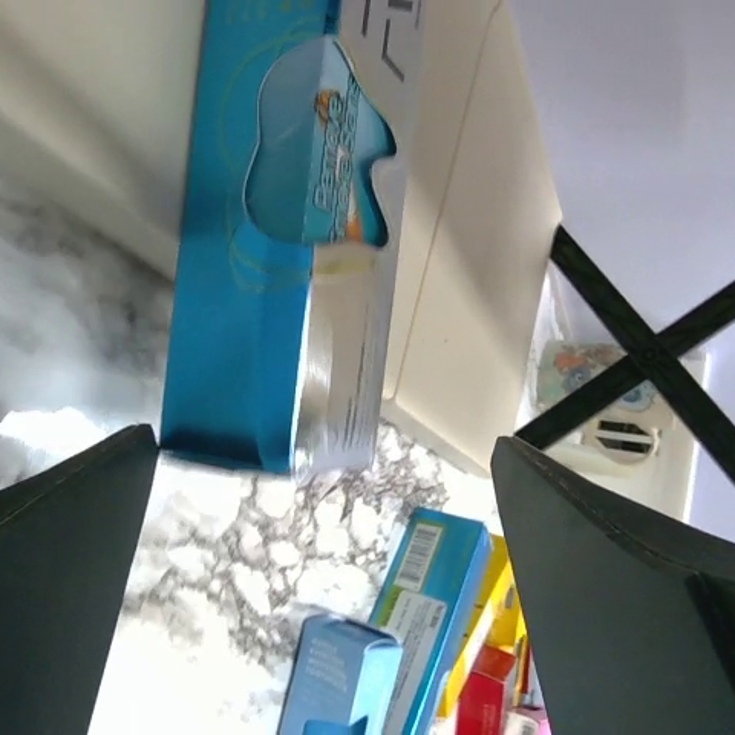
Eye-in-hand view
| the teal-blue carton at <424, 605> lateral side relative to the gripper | Right |
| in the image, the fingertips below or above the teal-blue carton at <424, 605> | Above |
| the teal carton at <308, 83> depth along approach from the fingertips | 2.3 inches |
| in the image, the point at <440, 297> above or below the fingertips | Above |
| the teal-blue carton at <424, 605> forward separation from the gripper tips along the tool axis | 1.6 inches |
